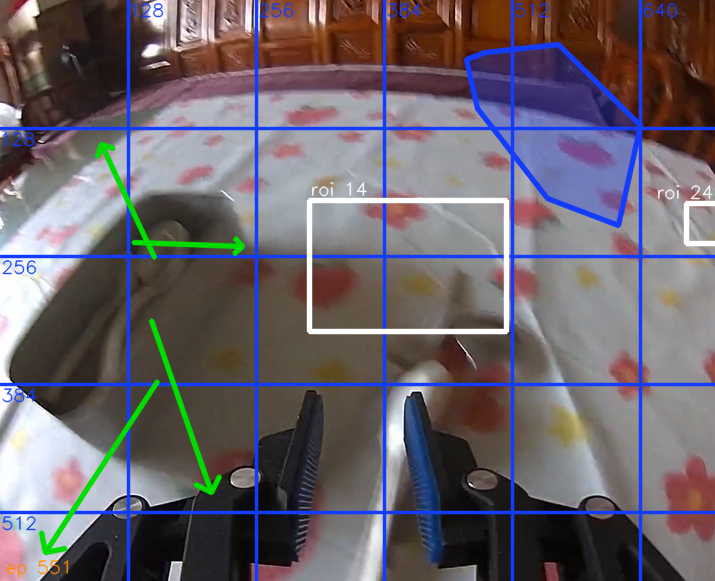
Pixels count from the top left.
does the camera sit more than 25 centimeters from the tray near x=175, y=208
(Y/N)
Y
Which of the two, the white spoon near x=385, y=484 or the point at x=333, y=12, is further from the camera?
The point at x=333, y=12
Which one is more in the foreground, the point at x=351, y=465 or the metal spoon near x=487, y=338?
The point at x=351, y=465
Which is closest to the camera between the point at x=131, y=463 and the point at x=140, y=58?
The point at x=131, y=463
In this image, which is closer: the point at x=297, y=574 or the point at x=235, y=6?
The point at x=297, y=574
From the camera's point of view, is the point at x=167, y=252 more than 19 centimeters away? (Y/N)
Y
